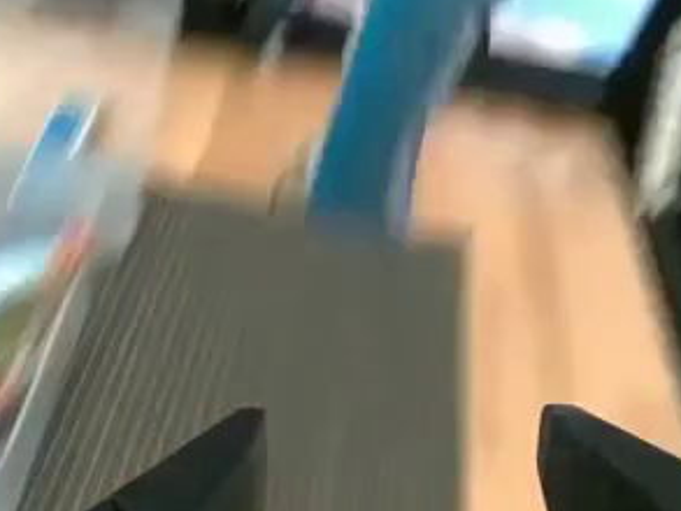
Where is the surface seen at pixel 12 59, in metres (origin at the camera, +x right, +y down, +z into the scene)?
(-0.253, -0.151, 0.580)

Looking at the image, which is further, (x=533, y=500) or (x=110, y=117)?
(x=110, y=117)

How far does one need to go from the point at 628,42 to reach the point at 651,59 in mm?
24

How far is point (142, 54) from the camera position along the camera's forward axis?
618 millimetres

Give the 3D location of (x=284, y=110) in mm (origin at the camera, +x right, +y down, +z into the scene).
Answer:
(-45, -115, 608)

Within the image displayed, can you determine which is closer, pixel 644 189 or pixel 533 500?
pixel 533 500

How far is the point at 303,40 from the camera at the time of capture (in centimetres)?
66.4

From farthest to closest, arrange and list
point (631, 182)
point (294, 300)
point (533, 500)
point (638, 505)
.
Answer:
point (631, 182)
point (294, 300)
point (533, 500)
point (638, 505)

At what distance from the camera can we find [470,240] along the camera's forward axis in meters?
0.54

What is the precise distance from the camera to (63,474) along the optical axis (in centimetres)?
34.6

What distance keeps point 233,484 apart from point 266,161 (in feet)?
1.58

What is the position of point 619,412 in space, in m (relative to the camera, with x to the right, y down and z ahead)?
(0.166, 0.094, 0.448)

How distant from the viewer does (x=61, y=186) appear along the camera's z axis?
404mm

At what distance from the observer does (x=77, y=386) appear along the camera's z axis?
0.38 meters

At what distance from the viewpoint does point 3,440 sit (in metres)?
0.35

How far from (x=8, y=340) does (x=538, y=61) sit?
53.4cm

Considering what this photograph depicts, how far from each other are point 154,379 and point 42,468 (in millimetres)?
74

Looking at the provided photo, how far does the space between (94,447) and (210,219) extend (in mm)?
183

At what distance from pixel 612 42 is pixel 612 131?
0.08 m

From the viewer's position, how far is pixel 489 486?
1.286 feet

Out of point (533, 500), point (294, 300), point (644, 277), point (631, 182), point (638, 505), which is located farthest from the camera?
point (631, 182)

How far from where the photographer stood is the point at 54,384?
0.38m

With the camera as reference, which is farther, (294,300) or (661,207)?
(661,207)
